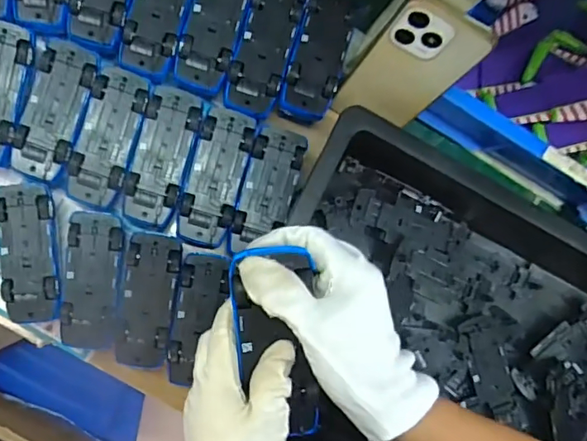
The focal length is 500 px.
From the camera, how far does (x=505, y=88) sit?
22.72 inches

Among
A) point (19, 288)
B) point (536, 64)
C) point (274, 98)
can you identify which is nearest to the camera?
point (19, 288)

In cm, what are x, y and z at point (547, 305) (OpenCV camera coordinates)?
(27.0, 9.6, 58.6)

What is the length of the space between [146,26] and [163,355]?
314mm

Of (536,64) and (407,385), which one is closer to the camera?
(407,385)

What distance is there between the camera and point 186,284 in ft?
1.539

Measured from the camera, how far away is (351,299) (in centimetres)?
30.1

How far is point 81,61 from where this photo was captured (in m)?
0.467

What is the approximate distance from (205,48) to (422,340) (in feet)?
1.172

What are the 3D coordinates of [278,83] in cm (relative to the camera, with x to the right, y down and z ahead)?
(-1.8, -13.1, 50.8)

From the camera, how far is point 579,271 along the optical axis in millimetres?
600

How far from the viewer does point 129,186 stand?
0.468 metres

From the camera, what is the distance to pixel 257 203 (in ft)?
1.622

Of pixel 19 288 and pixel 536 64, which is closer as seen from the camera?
pixel 19 288

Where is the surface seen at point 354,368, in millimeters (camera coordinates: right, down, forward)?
(33, 85, 286)

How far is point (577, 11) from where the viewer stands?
1.947 feet

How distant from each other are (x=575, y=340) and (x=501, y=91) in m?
0.278

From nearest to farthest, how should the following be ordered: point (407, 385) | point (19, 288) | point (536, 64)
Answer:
point (407, 385) < point (19, 288) < point (536, 64)

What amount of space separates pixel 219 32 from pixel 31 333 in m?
0.350

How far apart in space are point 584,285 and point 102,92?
1.814 ft

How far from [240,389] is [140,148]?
0.266m

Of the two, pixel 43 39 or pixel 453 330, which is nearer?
pixel 43 39

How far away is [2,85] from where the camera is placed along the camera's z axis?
44.9 cm
